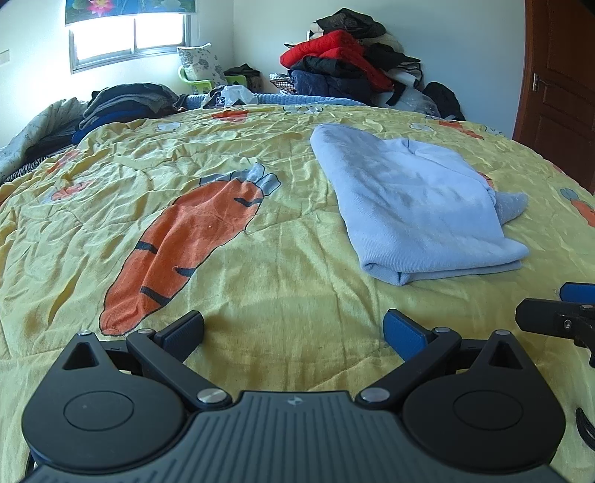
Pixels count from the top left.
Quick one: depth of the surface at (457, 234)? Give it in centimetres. 18.4
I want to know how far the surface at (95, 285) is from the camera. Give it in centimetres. 16.0
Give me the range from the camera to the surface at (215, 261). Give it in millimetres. 187
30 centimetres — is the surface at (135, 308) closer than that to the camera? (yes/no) Yes
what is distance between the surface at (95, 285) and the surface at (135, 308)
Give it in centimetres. 4.8
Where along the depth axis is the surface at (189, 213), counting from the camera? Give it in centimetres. 23.3
